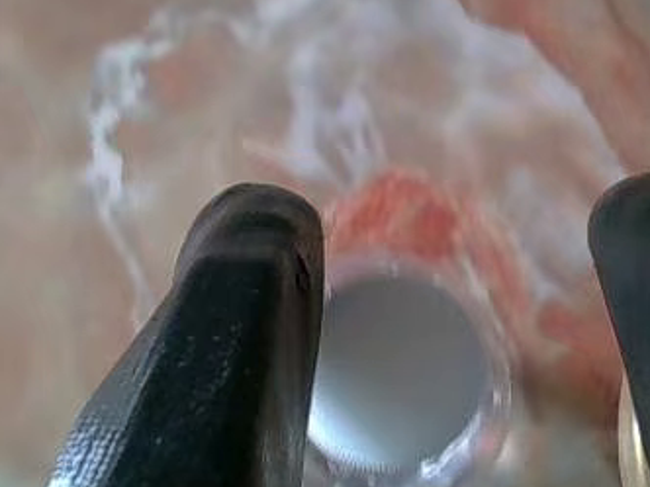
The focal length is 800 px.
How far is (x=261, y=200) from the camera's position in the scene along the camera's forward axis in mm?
110

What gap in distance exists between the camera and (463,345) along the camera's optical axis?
0.12 meters

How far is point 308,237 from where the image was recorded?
0.349ft

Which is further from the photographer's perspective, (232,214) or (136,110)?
(136,110)

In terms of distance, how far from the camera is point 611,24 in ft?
0.94

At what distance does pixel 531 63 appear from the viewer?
281mm

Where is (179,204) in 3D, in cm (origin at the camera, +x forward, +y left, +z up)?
(26.9, 4.8, 1.4)

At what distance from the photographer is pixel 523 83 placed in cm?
27.9

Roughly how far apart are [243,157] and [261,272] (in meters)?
0.19

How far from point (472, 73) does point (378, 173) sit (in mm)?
52

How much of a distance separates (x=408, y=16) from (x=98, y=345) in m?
0.16

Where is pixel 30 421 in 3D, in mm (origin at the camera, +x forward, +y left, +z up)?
(253, 89, -53)

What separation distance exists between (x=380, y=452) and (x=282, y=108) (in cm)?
18.1

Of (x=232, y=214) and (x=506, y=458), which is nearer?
(x=232, y=214)

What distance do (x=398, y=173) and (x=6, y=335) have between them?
0.14 meters

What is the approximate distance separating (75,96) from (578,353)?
192 millimetres

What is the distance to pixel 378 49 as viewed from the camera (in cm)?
28.2

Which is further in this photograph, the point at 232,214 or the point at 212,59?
the point at 212,59

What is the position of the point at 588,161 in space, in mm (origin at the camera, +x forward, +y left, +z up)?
(273, -94, 29)

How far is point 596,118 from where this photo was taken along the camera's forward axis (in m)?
0.28

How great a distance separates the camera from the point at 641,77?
0.921ft
